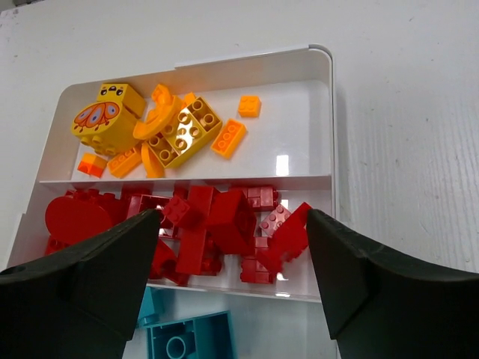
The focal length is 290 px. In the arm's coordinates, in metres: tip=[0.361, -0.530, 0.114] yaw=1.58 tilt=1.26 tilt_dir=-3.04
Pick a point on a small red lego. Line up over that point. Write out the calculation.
Small red lego: pixel (232, 220)
Spot straight below the gripper: (259, 237)
Error right in the image ≈ -0.010 m
Error up in the image ≈ 0.006 m
Image right, in the arm's axes = (cos(yaw), sin(yaw)) = (cos(1.58), sin(1.58)) = (-0.009, 1.000)
Image up, in the arm's axes = (-sin(yaw), cos(yaw)) = (-1.000, -0.009)
Move = error right · image right + error up · image up = -0.010 · (-0.009, 1.000) + 0.006 · (-1.000, -0.009) = (-0.006, -0.010) m
Target = tip + move = (0.361, -0.530) + (-0.006, -0.010) = (0.355, -0.540) m
Distance to move = √((-0.006)² + (-0.010)²) = 0.012 m
Lined up to begin with (within 0.02 m)? 0.012 < 0.02, so yes
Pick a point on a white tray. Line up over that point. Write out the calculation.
White tray: pixel (285, 152)
Spot straight below the gripper: (259, 237)
Error right in the image ≈ 0.020 m
Error up in the image ≈ 0.072 m
Image right, in the arm's axes = (cos(yaw), sin(yaw)) = (cos(1.58), sin(1.58)) = (-0.009, 1.000)
Image up, in the arm's axes = (-sin(yaw), cos(yaw)) = (-1.000, -0.009)
Move = error right · image right + error up · image up = 0.020 · (-0.009, 1.000) + 0.072 · (-1.000, -0.009) = (-0.072, 0.019) m
Target = tip + move = (0.361, -0.530) + (-0.072, 0.019) = (0.289, -0.511) m
Distance to move = √((-0.072)² + 0.019²) = 0.074 m
Lined up to begin with (within 0.02 m)? 0.074 ≥ 0.02, so no
